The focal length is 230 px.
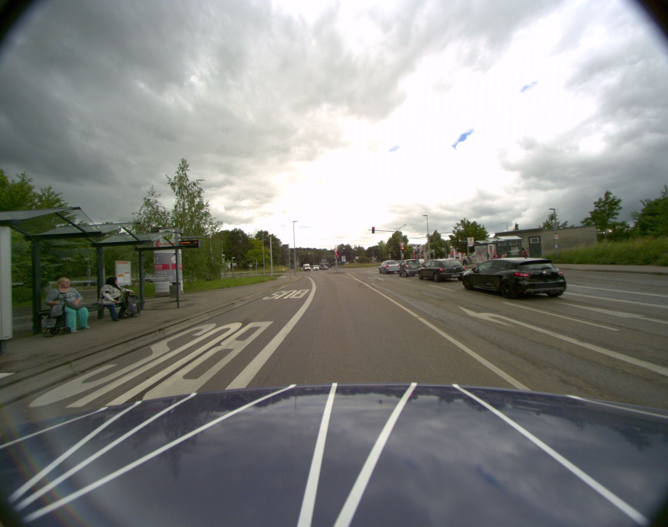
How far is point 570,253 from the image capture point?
2044 cm

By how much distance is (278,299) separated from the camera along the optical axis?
12.3 metres

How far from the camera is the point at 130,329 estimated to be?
632 centimetres

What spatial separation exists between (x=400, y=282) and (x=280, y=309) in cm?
1095

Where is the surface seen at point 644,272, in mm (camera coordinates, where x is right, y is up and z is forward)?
(15800, -339, 11980)

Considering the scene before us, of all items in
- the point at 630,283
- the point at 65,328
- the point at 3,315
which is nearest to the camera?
the point at 3,315

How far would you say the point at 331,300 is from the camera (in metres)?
11.0

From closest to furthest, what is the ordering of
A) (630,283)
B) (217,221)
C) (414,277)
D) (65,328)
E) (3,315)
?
(3,315) < (65,328) < (630,283) < (414,277) < (217,221)

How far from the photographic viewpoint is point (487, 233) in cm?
3549

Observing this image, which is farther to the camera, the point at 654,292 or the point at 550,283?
the point at 654,292

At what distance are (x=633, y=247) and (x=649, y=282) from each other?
8.87 metres

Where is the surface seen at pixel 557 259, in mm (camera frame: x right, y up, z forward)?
(20298, 619, 21483)

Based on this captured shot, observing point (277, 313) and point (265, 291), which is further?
point (265, 291)

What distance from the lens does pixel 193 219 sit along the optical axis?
718 inches

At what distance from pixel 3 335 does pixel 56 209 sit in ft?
82.1

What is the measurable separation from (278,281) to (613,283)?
23403 millimetres

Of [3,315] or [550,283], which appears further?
[550,283]

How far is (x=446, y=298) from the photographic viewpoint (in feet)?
31.7

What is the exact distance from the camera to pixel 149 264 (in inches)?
657

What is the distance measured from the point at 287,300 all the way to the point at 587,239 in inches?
1248

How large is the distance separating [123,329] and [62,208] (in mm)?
23836

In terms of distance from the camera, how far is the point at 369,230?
34.5 metres

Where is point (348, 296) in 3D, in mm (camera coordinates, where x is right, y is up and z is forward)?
(673, -1585, 12098)
